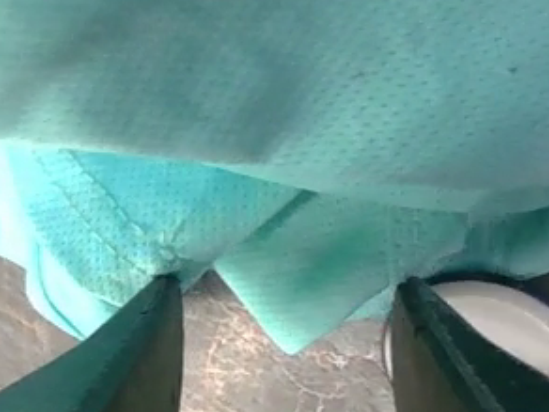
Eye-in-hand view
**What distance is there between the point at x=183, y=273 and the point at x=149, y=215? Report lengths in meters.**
~0.014 meters

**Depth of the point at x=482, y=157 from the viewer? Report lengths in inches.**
4.1 inches, roughly.

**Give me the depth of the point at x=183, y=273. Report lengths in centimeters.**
Approximately 15.0 centimeters.

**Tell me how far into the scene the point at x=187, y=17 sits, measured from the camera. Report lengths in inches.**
Roughly 3.3 inches.

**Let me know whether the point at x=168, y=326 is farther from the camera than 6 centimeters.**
Yes

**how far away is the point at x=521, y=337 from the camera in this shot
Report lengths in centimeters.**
I'd say 15.0 centimeters.

